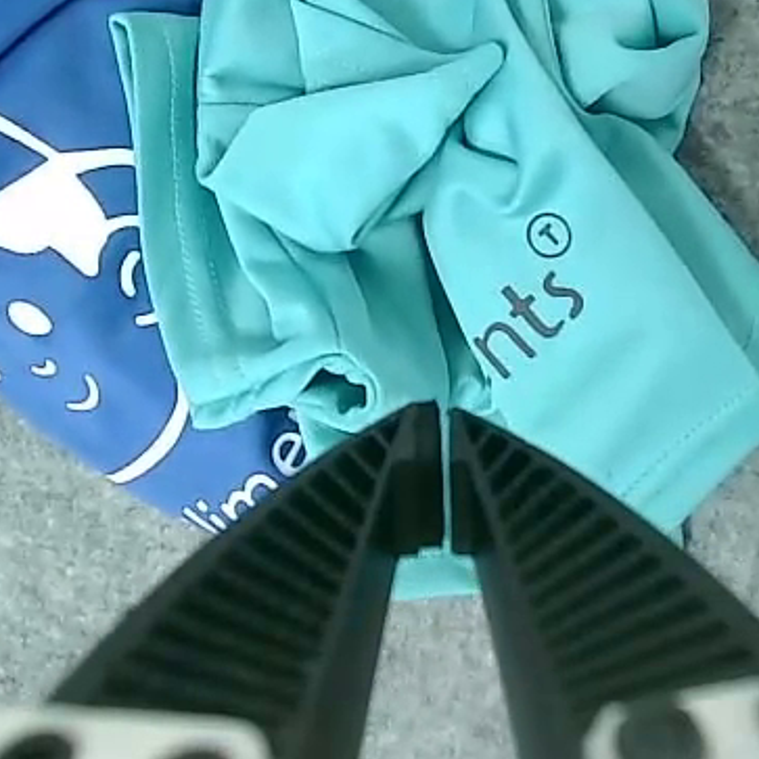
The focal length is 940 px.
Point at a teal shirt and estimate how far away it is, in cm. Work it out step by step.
Pixel: (419, 193)
Edge pixels: (144, 247), (695, 91)
Apparent span = √((695 − 144)² + (247 − 91)²) = 573 px
True span ≈ 15.0 cm
Depth = focal length × true span ÷ apparent span = 940 × 15.0 ÷ 573 = 24.6 cm
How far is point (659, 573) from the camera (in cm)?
9.3
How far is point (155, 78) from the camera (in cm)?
23.9
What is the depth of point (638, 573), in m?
0.094
